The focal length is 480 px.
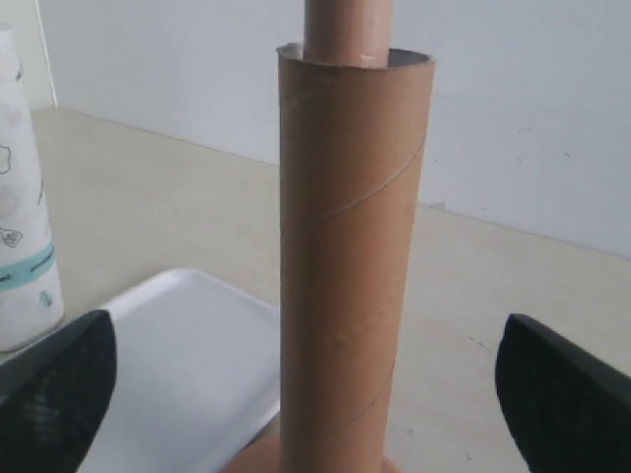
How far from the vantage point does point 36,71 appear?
3.104 ft

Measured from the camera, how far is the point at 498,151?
59.0cm

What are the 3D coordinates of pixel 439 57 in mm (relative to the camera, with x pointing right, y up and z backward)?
(148, 189, -578)

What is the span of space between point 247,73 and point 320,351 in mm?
634

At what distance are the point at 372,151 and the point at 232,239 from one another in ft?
1.489

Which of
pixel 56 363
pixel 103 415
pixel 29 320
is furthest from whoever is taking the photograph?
pixel 29 320

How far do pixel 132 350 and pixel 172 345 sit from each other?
0.031m

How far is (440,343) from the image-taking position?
1.370ft

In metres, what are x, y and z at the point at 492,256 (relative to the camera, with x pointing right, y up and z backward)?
(0.203, -0.045, -0.555)

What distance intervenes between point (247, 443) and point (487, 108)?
44.8 centimetres

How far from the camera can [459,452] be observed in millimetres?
320

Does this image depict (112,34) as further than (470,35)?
Yes

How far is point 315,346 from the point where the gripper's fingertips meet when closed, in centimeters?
4.5

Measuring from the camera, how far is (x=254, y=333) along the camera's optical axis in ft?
1.388

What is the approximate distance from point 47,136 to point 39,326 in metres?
0.584

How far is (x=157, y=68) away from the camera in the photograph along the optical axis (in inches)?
32.15

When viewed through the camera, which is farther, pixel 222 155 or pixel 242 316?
pixel 222 155

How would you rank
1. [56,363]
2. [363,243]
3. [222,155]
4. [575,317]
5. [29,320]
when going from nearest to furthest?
[56,363] < [363,243] < [29,320] < [575,317] < [222,155]

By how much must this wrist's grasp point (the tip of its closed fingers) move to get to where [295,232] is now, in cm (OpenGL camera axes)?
(-0.5, 2.7, -3.1)

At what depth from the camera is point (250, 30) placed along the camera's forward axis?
69.6 centimetres

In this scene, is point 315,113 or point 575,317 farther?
point 575,317

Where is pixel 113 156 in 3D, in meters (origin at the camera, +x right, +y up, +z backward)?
(-0.329, 0.100, -0.803)

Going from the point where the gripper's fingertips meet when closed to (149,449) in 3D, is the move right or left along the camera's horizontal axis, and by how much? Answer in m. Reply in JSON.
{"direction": "left", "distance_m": 0.106}

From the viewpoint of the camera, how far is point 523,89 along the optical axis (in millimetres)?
545

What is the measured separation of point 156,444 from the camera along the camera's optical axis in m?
0.321

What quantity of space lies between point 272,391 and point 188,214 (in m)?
0.320

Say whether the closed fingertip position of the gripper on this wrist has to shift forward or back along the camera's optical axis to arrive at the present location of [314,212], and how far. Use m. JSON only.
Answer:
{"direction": "forward", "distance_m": 0.023}
